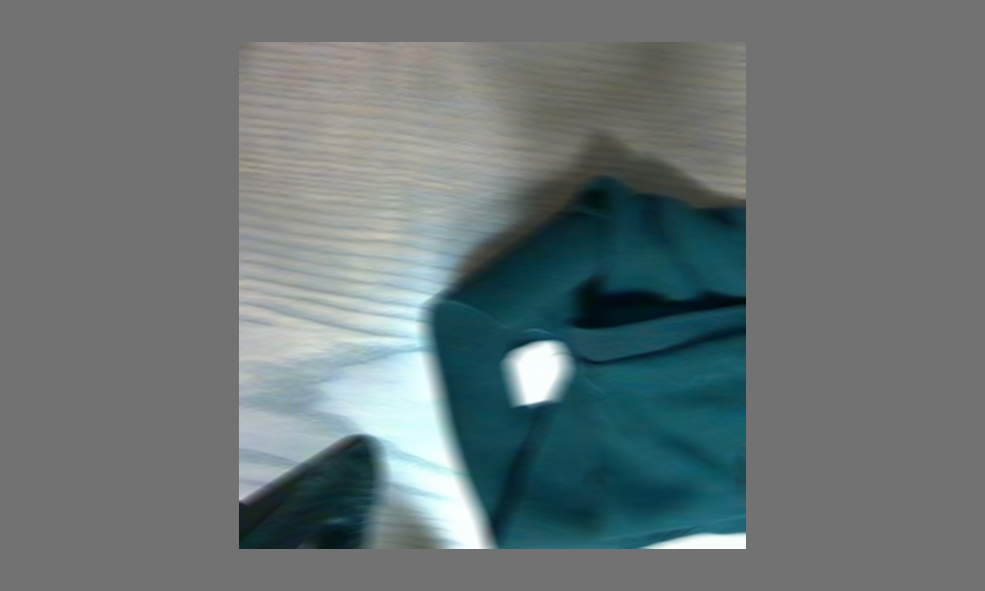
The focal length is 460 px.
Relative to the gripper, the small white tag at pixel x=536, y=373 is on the left.
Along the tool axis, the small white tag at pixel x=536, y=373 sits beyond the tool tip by 12.0 centimetres.
